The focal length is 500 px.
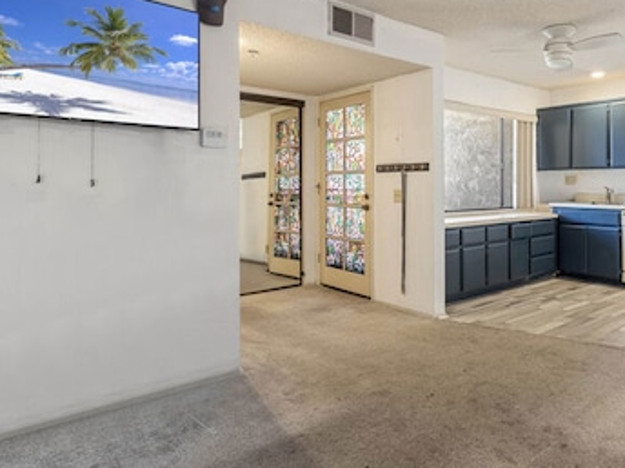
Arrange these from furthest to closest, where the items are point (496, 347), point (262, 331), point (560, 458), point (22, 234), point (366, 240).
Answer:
point (366, 240) → point (262, 331) → point (496, 347) → point (22, 234) → point (560, 458)

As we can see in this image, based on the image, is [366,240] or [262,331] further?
[366,240]

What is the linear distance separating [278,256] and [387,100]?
8.66 feet

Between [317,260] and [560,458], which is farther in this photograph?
[317,260]

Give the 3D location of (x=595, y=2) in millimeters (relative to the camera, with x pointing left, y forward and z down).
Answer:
(-2067, 3154, -1702)

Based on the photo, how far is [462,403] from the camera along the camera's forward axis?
267 centimetres

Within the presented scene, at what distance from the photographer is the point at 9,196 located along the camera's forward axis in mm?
2706

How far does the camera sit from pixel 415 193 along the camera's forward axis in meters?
4.50

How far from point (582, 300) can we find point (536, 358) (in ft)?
6.39

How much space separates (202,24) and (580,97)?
5114mm

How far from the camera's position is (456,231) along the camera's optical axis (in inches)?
186

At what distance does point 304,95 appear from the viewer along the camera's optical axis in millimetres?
5724

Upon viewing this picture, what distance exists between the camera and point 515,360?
321 cm

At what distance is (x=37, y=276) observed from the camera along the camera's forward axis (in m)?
2.80

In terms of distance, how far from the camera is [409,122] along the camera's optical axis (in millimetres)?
4497

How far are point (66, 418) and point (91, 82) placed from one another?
169 centimetres

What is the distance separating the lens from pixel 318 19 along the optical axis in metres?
3.48

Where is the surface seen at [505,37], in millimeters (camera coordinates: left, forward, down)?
(-1742, 4078, -1783)

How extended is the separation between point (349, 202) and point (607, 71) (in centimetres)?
342

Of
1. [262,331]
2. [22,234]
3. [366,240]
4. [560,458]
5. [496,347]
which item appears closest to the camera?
[560,458]

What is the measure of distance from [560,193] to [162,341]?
5.39 metres

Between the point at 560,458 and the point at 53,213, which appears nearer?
the point at 560,458

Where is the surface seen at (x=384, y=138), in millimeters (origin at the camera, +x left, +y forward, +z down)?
(-723, 4811, -949)
